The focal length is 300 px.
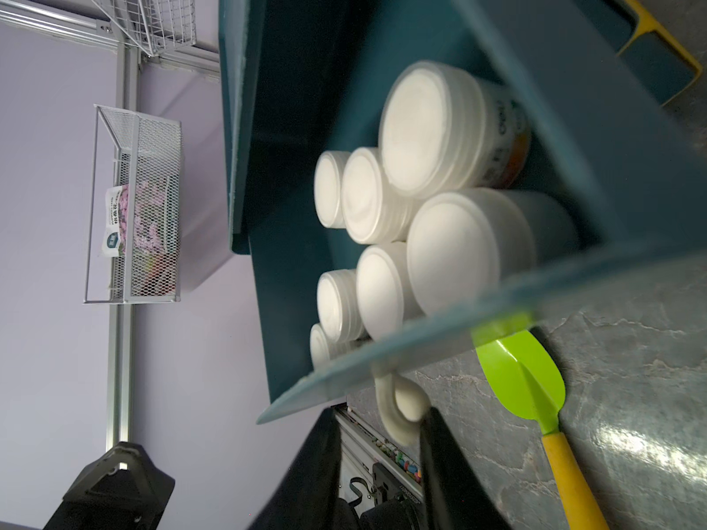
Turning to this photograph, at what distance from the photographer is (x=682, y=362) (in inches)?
6.19

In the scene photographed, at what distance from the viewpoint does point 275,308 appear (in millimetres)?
186

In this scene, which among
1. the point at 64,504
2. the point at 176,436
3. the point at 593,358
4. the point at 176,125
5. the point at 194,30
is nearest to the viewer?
the point at 593,358

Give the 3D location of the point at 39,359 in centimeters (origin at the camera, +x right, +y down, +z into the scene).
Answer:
(-50.6, 14.2, 52.6)

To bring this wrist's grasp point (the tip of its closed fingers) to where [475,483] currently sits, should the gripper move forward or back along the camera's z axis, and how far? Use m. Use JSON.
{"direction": "back", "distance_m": 0.030}

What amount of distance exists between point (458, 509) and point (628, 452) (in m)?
0.212

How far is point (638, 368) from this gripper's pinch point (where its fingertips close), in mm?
191

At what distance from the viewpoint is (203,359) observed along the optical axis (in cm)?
60.1

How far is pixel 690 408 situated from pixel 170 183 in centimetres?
64.1

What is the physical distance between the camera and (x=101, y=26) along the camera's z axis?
0.610 meters

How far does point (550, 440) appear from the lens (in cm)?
21.5

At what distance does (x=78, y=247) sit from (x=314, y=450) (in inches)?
26.85

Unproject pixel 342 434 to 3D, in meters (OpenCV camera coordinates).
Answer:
(-0.019, 0.322, 0.615)

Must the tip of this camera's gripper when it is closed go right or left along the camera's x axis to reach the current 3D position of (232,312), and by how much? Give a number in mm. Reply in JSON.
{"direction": "left", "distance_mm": 251}

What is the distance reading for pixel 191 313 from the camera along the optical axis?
602mm

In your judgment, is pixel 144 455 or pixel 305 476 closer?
pixel 305 476

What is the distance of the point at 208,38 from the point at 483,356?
0.799m

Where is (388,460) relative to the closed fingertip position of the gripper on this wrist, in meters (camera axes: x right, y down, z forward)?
(0.049, 0.233, 0.367)

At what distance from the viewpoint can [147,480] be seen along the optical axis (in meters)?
0.222

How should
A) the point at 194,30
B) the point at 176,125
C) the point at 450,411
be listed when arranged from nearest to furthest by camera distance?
1. the point at 450,411
2. the point at 176,125
3. the point at 194,30

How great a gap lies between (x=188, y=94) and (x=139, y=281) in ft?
1.356

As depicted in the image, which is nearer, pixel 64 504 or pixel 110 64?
pixel 64 504

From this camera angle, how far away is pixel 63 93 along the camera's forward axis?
0.592 meters

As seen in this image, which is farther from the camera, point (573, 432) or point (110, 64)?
point (110, 64)

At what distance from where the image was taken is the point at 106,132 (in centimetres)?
51.5

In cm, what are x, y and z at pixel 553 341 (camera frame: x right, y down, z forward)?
(15.8, 5.6, 22.3)

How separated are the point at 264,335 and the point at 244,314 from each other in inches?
19.23
